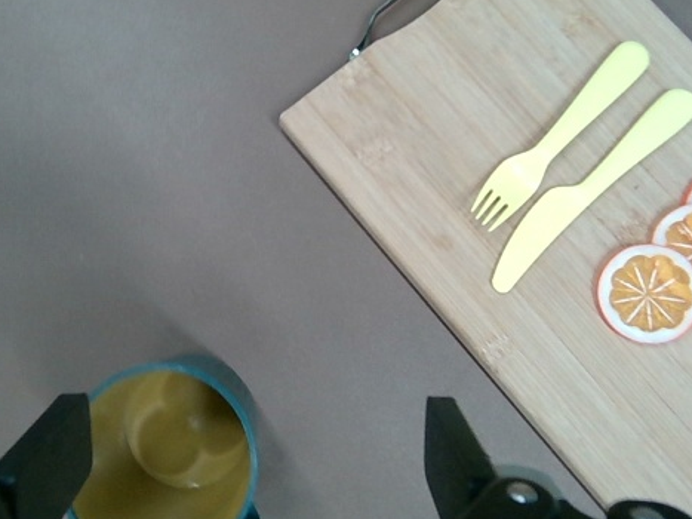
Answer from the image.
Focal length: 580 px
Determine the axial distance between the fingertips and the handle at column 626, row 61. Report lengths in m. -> The handle at column 626, row 61: 0.20 metres.
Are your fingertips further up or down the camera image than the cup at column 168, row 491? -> In the camera image, the fingertips appear further up.
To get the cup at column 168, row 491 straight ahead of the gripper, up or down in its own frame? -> You'd move down.
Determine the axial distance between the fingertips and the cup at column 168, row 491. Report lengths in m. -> The cup at column 168, row 491: 0.14 metres.
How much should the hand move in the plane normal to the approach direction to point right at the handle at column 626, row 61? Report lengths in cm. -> You'd move 22 centimetres right and 14 centimetres up.
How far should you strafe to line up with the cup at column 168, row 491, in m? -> Should be 0.06 metres left.
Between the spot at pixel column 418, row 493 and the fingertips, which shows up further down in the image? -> In the image, the spot at pixel column 418, row 493 appears further down.
